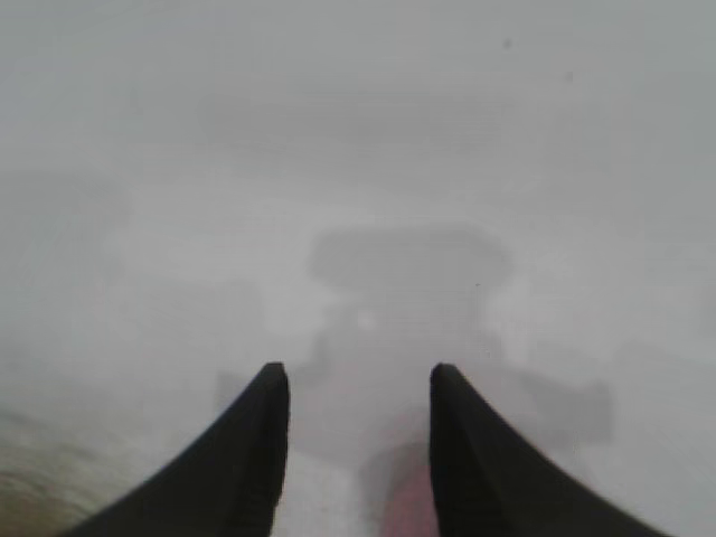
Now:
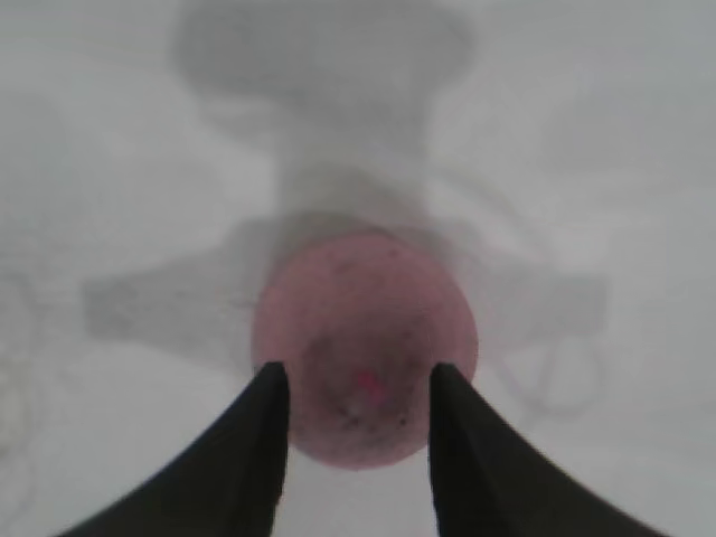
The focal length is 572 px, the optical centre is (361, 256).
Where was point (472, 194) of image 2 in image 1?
[551, 410]
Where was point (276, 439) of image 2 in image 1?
on the gripper
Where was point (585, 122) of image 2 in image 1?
[624, 358]
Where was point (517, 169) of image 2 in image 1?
[581, 392]
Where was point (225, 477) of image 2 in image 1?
on the gripper
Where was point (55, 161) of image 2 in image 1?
hidden
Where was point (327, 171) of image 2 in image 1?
hidden
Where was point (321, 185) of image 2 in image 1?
hidden
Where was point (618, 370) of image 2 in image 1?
out of view
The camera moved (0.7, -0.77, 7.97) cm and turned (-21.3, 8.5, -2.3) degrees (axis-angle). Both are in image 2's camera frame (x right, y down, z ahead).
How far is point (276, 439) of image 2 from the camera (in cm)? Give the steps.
Match in image 1: it moves with the camera, so can't triangulate
Depth by eye ≈ 10.5 cm
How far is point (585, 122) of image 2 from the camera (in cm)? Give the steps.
Match in image 1: (624, 358)
Lens distortion: small
Without the rotation = (624, 358) rotated by (21.3, -8.5, 2.3) degrees = (527, 151)
Disparity in x = 527 − 585 = -58 px
Pixels from centre = 527 − 361 = 166 px
Depth = (focal length × move right − pixels from centre × move ahead) / disparity = (572 × 0.7 − 166 × 7.97) / (-58) = (400.4 − 1323.02) / (-58) = -922.62 / (-58) = 15.9 cm
